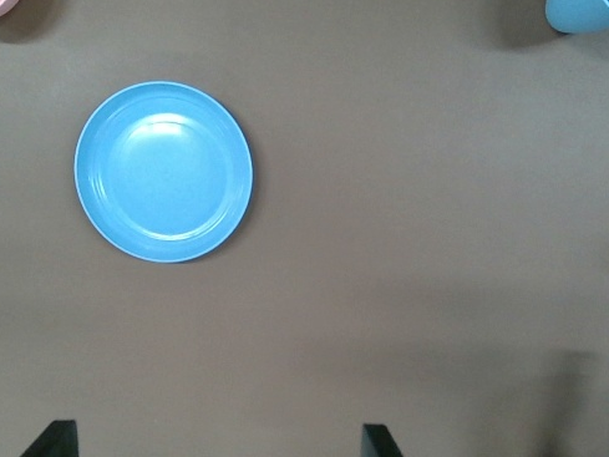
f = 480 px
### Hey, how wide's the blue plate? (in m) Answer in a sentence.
I'd say 0.199 m.

